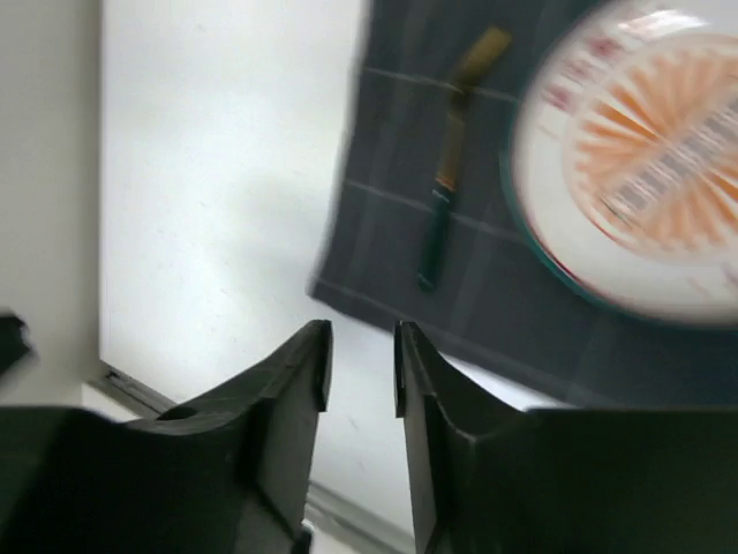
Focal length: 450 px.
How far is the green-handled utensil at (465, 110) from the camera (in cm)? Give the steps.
True size ≈ 17.3 cm
Edge pixels: (419, 264), (491, 27)
Size in the image = sqrt((491 - 419)^2 + (264 - 27)^2) = 248 px
Depth = focal length * true size / size in the image = 450 * 17.3 / 248 = 31.4 cm
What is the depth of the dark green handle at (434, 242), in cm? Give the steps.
True size ≈ 8.1 cm
Edge pixels: (426, 291), (444, 187)
Size in the image = sqrt((444 - 426)^2 + (291 - 187)^2) = 106 px
Depth = focal length * true size / size in the image = 450 * 8.1 / 106 = 34.4 cm
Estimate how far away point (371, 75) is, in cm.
35.0
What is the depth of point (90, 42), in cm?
52.2
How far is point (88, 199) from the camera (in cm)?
56.4
